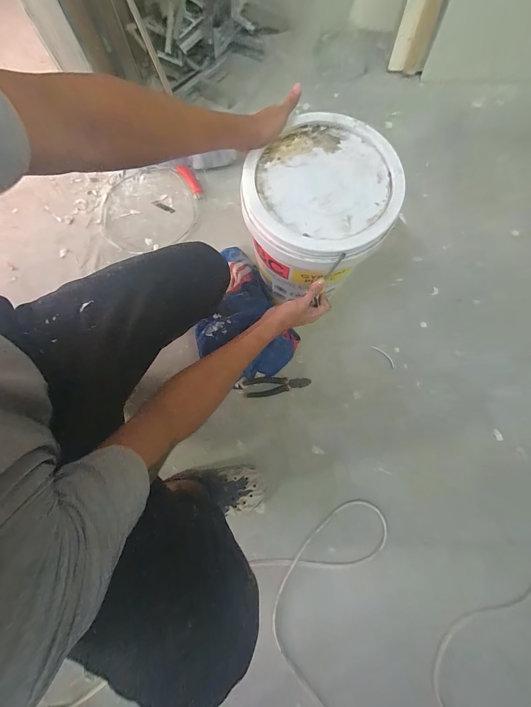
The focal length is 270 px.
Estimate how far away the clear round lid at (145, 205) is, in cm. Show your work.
Endpoints: (101, 210), (198, 210)
Actual size ≈ 32.3 cm
Apparent size = 198 − 101 = 97 px
Distance from the camera = focal length × actual size / apparent size = 270 × 32.3 / 97 = 89.9 cm
